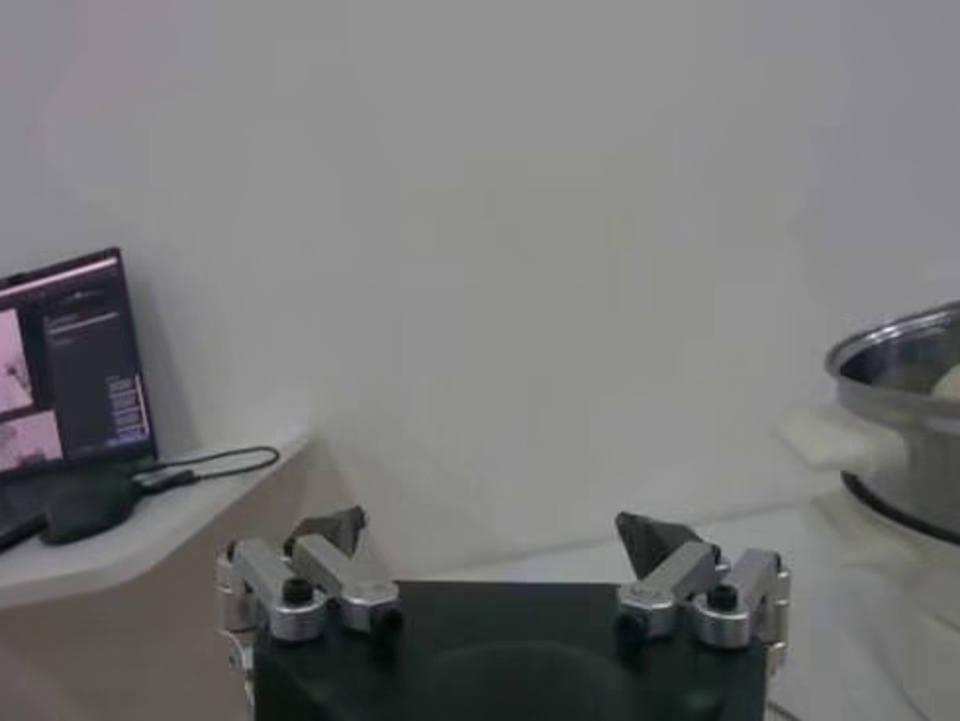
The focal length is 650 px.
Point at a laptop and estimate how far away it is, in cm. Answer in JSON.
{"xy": [8, 359], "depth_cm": 77.4}
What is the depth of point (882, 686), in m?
0.42
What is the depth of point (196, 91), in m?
0.73
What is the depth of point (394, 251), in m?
0.72
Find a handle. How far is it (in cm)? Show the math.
Position in the image: (841, 441)
Opposite edges: (779, 429), (905, 450)
Span in pixels = √((905 − 779)² + (450 − 429)²) = 128 px
Real span ≈ 7.0 cm
Depth = focal length × real span / span in pixels = 650 × 7.0 / 128 = 35.5 cm
